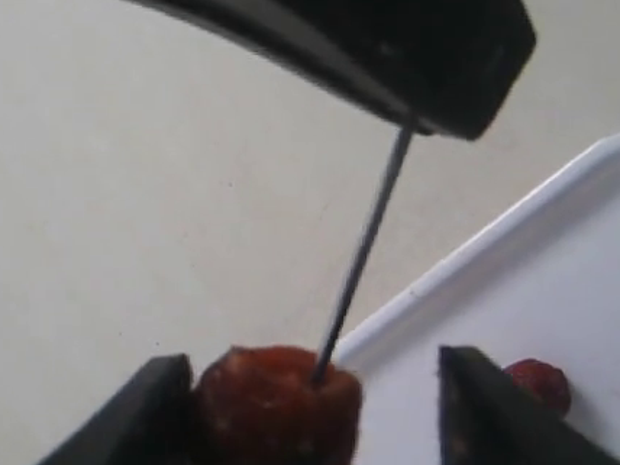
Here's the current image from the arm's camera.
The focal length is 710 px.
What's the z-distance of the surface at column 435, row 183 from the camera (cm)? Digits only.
29.4
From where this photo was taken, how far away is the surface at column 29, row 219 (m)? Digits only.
0.375
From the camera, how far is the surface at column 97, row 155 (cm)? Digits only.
35.8
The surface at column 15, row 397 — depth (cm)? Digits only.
38.1
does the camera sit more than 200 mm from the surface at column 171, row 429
no
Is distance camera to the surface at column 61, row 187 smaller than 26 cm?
no
